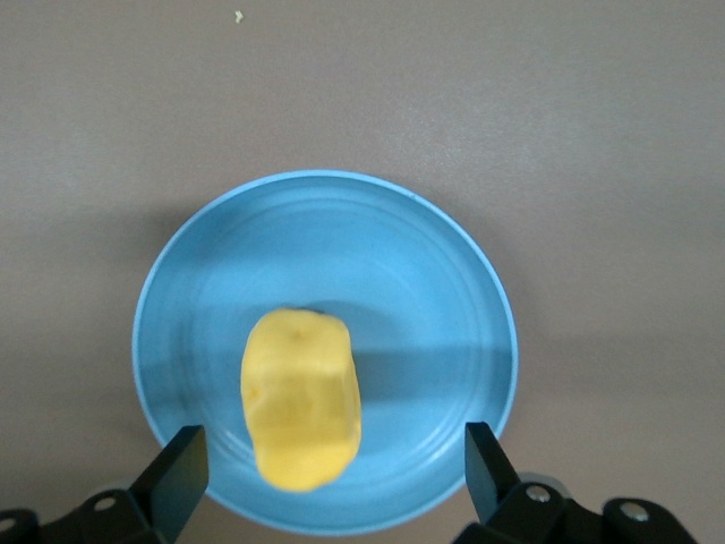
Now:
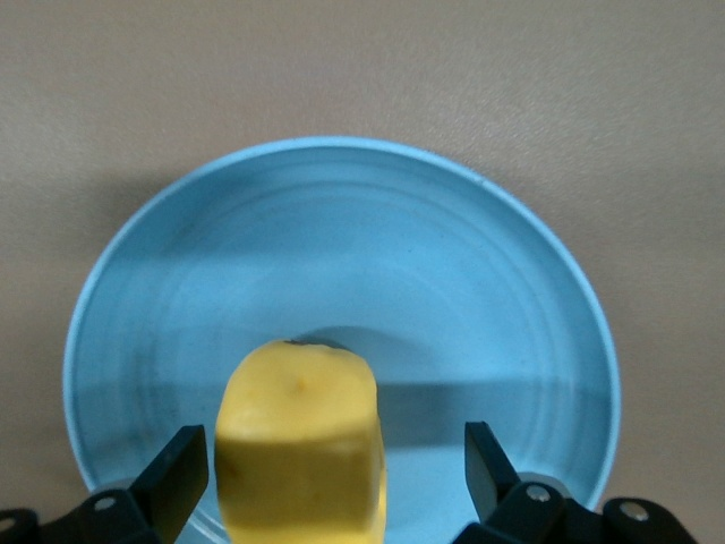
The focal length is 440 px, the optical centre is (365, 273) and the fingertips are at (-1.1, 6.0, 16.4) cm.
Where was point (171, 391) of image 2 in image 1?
[205, 354]
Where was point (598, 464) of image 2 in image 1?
[507, 395]
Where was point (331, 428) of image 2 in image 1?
[319, 360]
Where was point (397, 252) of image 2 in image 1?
[363, 246]
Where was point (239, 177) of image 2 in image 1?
[252, 198]
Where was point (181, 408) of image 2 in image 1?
[212, 367]
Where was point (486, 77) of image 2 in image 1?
[420, 125]
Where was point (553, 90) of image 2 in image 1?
[466, 132]
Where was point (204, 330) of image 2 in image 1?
[228, 307]
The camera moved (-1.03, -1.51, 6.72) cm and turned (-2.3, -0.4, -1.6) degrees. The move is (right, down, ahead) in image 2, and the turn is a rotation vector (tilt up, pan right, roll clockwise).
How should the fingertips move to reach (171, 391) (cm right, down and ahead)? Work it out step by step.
In image 1: (205, 354)
Lens distortion: small
Without the rotation = (205, 354) rotated by (2.3, 0.4, 1.6) degrees = (208, 331)
Disparity in y = 331 - 391 = -60 px
Pixels from centre = 331 - 273 = 58 px
Depth = (focal length · move down - pixels from centre · move ahead) / disparity = (440 · (-1.51) - 58 · 6.72) / (-60) = (-664.4 - 389.76) / (-60) = -1054.16 / (-60) = 17.6 cm
Right of the camera = (x - centre x) · depth / focal length = (171 - 365) · 17.6 / 440 = -7.8 cm
Down from the camera = (y - centre y) · depth / focal length = (391 - 273) · 17.6 / 440 = 4.7 cm
From the fingertips = (right, down, depth) - fingertips = (-7.8, 4.7, 17.6) - (-1.1, 6.0, 16.4) = (-6.7, -1.3, 1.2) cm
Between the fingers? no
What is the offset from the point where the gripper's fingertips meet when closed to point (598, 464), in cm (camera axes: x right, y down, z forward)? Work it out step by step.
In image 1: (507, 395)
Lens distortion: small
Without the rotation = (507, 395) rotated by (2.3, 0.4, 1.6) degrees = (506, 380)
Disparity in x = 506 - 598 = -92 px
Pixels from centre = 506 - 365 = 141 px
Depth = (focal length · move right - pixels from centre · move ahead) / disparity = (440 · (-1.03) - 141 · 6.72) / (-92) = (-453.2 - 947.52) / (-92) = -1400.72 / (-92) = 15.2 cm
Right of the camera ≈ 8.2 cm
Down from the camera ≈ 6.7 cm
From the fingertips = (right, down, depth) - fingertips = (8.2, 6.7, 15.2) - (-1.1, 6.0, 16.4) = (9.3, 0.7, -1.2) cm
Between the fingers? no
